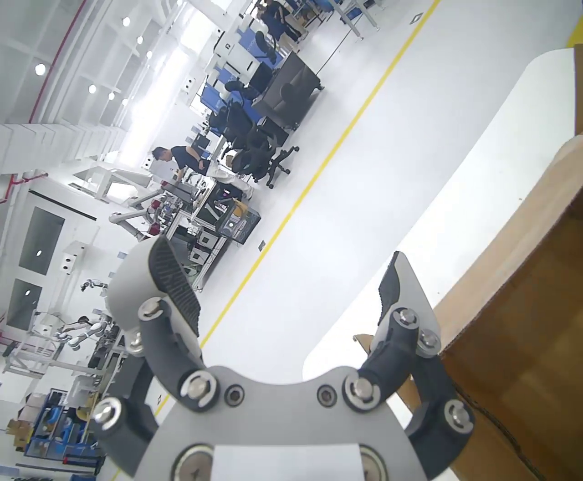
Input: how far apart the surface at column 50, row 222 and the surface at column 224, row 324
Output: 943.0 cm
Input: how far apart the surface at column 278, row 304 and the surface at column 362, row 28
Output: 409.1 cm
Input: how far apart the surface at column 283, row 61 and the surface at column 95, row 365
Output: 674.3 cm
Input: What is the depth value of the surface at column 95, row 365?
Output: 441.9 cm
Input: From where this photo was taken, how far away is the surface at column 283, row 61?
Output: 291.2 cm
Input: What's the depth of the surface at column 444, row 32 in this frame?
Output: 162.9 cm
